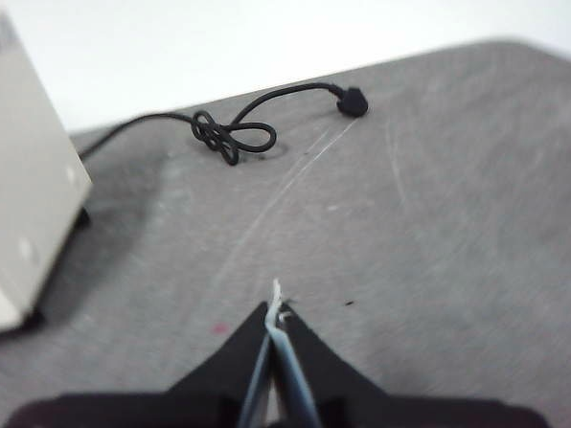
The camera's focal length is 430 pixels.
To be level with the oven, the gripper must still advance 19.4 cm.
The left/right displacement of the oven relative to the tool tip is 19.4 cm to the left.
